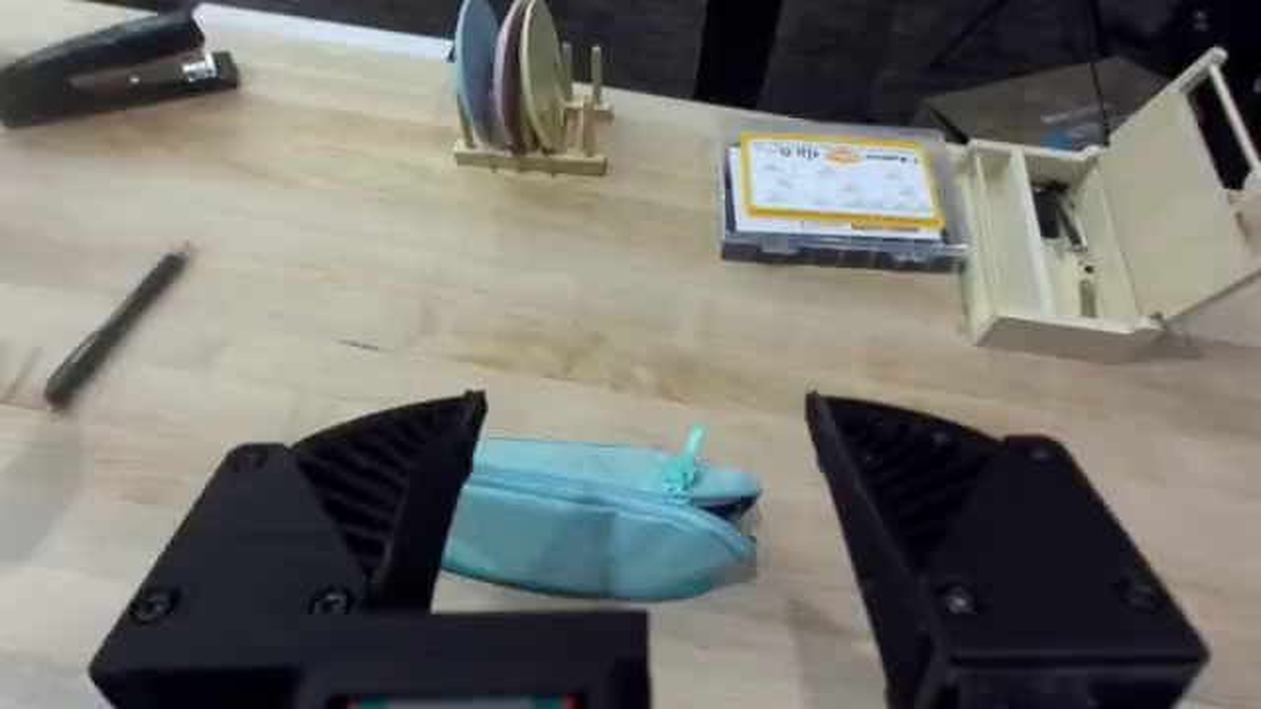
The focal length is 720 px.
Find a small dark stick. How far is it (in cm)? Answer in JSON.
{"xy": [89, 355], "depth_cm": 49.4}
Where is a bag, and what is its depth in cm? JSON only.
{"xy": [594, 520], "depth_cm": 38.2}
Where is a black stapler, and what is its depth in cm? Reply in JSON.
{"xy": [132, 65], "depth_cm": 61.0}
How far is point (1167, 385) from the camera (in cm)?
54.8
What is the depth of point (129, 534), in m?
0.44
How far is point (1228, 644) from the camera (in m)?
0.45
